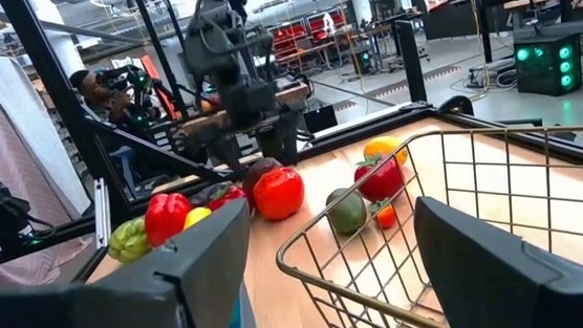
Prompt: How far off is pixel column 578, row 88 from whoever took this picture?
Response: 2902mm

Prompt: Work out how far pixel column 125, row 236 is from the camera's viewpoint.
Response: 538mm

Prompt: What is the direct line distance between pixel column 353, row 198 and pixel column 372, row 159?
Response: 80mm

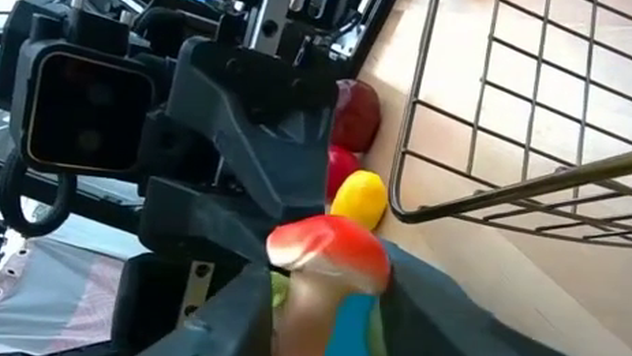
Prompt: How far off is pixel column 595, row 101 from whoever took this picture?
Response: 268mm

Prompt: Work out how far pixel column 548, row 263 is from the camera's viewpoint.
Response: 252mm

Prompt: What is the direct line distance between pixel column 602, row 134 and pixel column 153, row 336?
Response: 260mm

